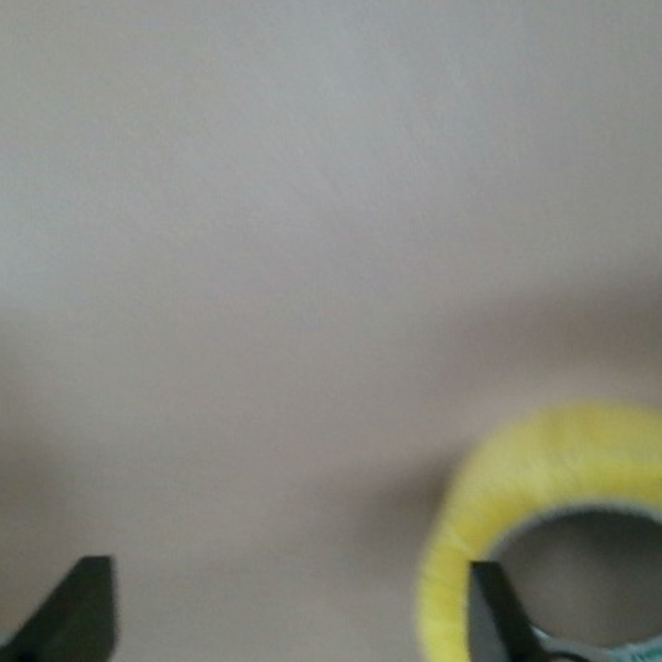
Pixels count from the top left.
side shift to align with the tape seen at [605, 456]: Right 8.0 centimeters
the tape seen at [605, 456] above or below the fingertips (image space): Above
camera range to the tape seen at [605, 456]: 17.9 centimeters
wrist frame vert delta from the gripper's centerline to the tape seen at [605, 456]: Up 2.6 centimeters
